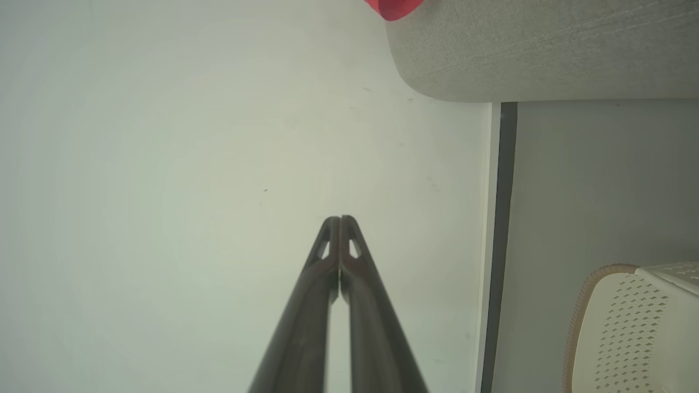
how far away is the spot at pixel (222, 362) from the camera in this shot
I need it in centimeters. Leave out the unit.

70.6

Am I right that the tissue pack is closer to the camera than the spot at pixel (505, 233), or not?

Not in this picture.

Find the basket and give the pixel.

(634, 328)

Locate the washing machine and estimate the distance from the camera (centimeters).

No washing machine in view.

